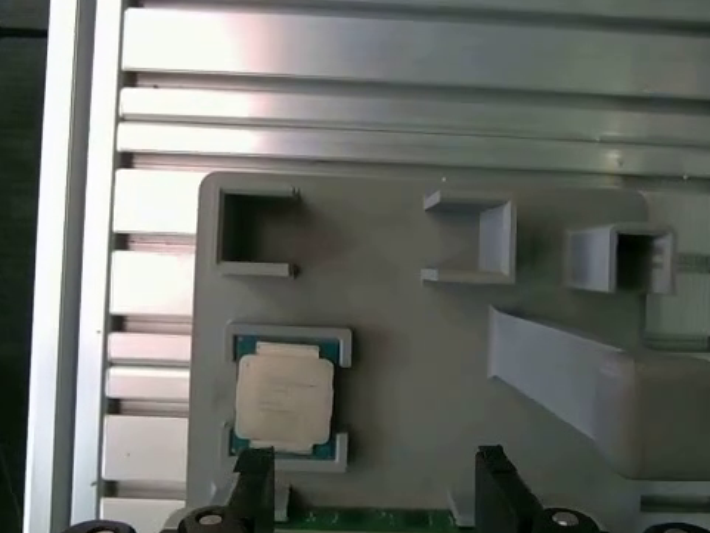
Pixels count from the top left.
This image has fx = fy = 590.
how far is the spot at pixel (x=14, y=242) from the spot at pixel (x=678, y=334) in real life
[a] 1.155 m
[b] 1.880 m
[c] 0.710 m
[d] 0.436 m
[a] 1.155 m
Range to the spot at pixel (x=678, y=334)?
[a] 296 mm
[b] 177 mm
[a] 296 mm
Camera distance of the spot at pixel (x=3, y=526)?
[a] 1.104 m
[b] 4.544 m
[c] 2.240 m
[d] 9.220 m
[a] 1.104 m
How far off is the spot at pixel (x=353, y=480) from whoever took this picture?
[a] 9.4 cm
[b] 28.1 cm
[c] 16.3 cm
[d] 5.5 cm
[b] 28.1 cm
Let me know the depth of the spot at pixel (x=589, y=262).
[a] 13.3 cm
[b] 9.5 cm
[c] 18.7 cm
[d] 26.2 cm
[d] 26.2 cm
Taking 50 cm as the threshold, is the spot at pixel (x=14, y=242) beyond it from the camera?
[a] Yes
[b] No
[a] Yes
